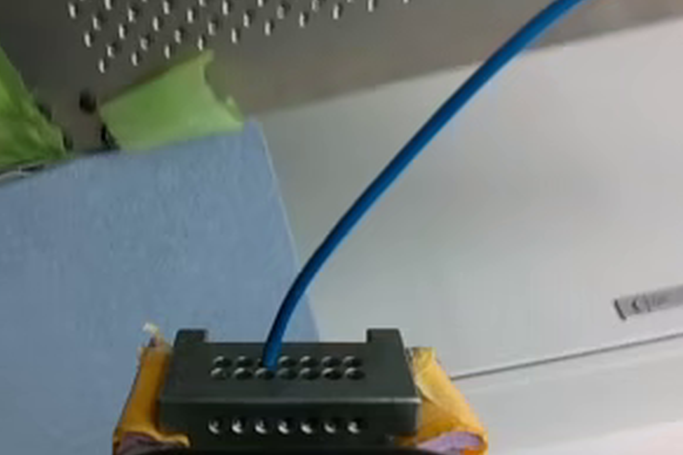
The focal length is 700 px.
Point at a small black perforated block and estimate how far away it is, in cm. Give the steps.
Position in the image: (336, 399)
Edge pixels: (163, 389), (416, 389)
Size in the image = 416 − 163 = 253 px
Real size ≈ 4.0 cm
Distance from the camera = focal length × real size ÷ size in the image = 700 × 4.0 ÷ 253 = 11.1 cm
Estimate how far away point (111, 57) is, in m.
0.415
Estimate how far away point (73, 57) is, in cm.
41.2
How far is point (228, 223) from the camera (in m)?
0.546
